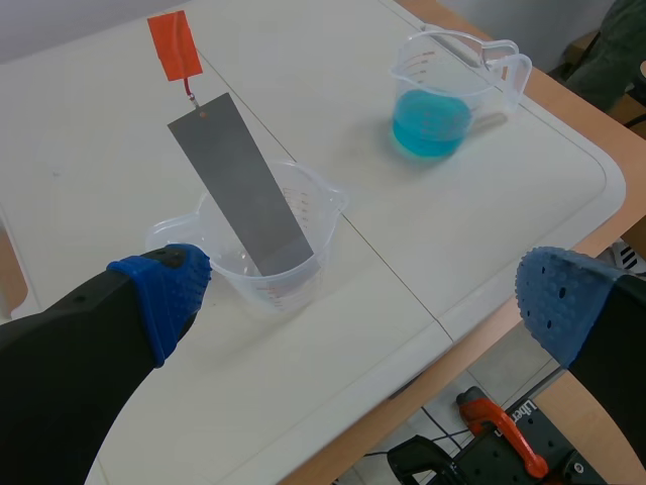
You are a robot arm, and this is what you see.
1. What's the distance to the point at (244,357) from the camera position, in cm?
29.6
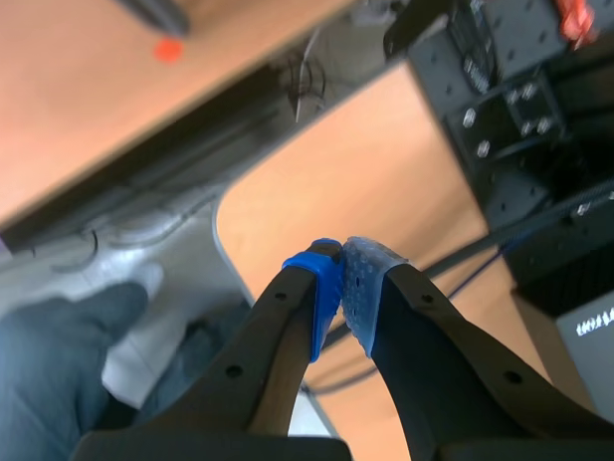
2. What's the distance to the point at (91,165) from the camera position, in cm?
38.6
